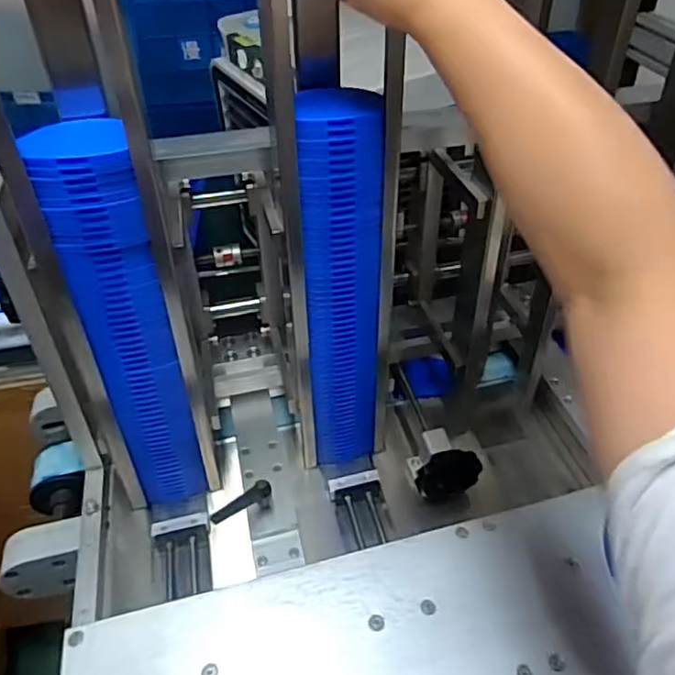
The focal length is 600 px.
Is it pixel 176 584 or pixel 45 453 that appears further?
pixel 45 453

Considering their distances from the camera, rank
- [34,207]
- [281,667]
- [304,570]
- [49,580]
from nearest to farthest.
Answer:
[34,207] → [281,667] → [304,570] → [49,580]

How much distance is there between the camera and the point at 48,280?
507 mm

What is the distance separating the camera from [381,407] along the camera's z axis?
2.346 ft

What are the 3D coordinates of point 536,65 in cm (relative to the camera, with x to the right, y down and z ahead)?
(10.9, -15.0, 31.5)

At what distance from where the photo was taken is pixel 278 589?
23.65 inches

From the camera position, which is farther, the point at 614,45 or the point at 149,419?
the point at 149,419

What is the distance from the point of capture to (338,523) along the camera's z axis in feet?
2.285

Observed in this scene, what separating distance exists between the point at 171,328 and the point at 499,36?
37.5cm

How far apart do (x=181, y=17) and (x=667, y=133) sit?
238.1 centimetres

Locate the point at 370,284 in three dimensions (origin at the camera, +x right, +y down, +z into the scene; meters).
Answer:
(0.031, -0.052, 0.583)

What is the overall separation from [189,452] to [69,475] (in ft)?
0.658

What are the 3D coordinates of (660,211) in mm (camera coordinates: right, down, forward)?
(155, -61, 281)

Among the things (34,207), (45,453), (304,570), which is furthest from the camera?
(45,453)

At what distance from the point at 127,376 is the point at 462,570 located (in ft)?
1.209

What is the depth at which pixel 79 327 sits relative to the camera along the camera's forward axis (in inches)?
21.29

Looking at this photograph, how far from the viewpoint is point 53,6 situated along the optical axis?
42.9cm

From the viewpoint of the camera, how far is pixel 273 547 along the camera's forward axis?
0.642 meters

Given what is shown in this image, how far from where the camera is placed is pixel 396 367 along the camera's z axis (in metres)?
0.807

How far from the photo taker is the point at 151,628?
0.578 metres

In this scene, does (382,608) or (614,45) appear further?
(382,608)

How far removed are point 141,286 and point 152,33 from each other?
2417 mm

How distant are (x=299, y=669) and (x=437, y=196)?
0.490m
